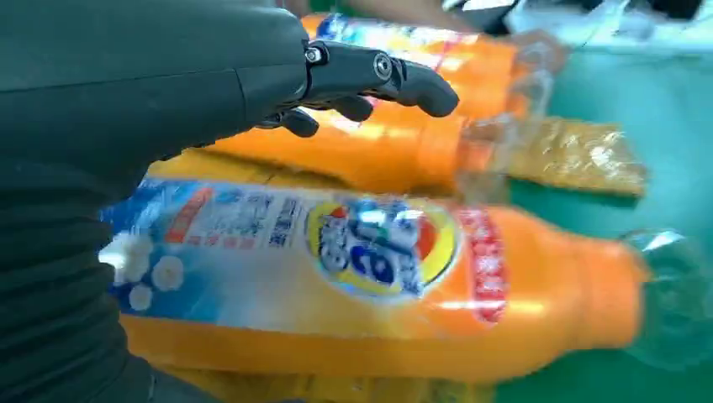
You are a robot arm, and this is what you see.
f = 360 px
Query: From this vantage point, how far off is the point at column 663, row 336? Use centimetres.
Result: 18.0
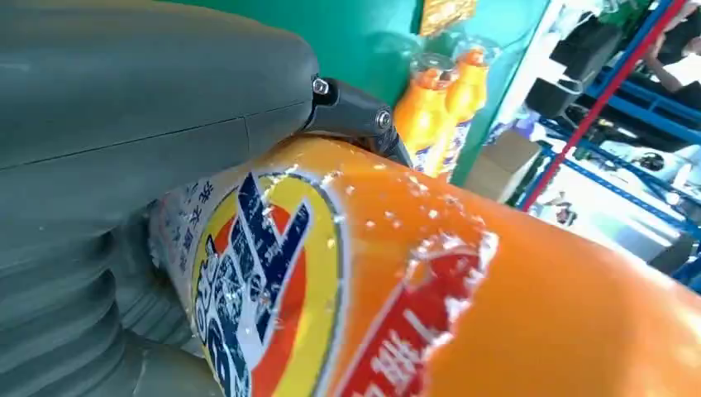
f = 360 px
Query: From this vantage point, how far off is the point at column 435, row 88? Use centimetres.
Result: 44.3
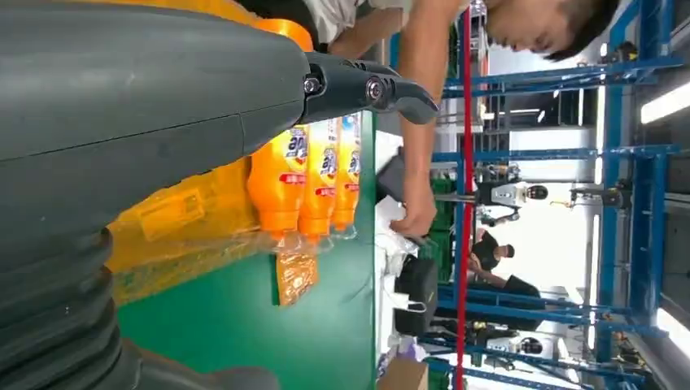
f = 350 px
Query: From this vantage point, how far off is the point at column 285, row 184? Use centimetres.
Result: 44.5
